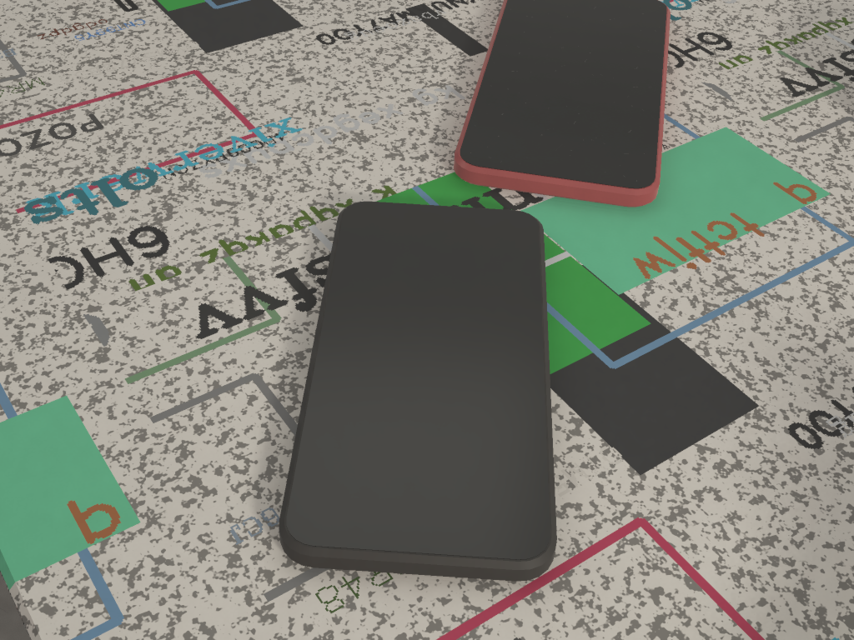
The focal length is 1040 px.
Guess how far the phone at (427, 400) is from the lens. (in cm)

29.9cm

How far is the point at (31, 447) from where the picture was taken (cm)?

29.2cm

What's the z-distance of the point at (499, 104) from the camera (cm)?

41.7cm

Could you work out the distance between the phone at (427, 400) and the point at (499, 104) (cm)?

16.3cm

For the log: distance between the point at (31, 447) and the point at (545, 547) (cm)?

14.5cm

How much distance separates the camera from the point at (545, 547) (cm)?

26.4cm

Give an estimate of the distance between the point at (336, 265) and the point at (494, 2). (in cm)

21.6cm

